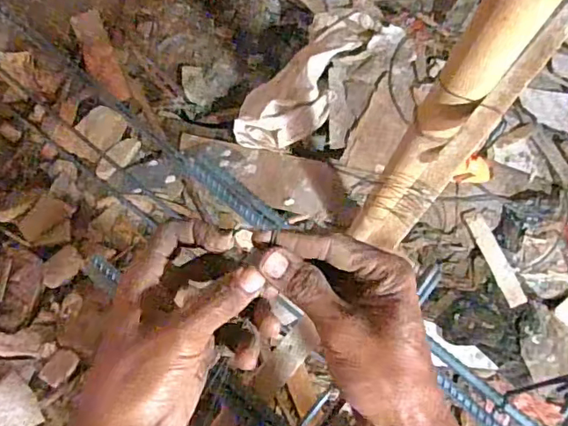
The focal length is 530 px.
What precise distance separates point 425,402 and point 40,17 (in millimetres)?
1903

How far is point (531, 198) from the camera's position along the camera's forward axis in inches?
56.62

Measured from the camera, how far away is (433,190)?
665 millimetres

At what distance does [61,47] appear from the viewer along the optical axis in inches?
69.33

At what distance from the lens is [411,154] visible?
0.88 m

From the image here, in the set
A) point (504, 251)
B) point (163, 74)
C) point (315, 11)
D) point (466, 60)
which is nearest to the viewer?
point (466, 60)

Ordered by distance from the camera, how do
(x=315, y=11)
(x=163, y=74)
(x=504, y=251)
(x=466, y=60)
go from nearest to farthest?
(x=466, y=60) < (x=504, y=251) < (x=315, y=11) < (x=163, y=74)

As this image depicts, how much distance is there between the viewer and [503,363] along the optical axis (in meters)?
1.31

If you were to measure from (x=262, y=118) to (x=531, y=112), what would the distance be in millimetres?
782

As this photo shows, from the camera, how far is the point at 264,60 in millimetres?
1779

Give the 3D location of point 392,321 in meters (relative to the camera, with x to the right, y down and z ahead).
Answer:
(0.063, 0.063, 0.310)

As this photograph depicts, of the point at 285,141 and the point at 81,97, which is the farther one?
the point at 81,97

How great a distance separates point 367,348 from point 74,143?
155.3 centimetres

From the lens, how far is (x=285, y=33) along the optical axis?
1.80 m

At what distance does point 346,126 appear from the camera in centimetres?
150.5

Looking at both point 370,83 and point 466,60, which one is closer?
point 466,60

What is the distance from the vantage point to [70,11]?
1814 millimetres

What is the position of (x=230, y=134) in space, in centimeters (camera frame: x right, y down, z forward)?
(-16.6, -24.5, 165.9)

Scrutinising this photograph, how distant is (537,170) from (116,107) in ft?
4.22

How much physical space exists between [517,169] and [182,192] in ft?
3.17

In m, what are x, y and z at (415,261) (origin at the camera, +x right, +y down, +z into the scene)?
(0.351, 0.130, 1.424)

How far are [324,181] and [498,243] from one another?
49.6 cm

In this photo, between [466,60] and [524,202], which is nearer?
[466,60]
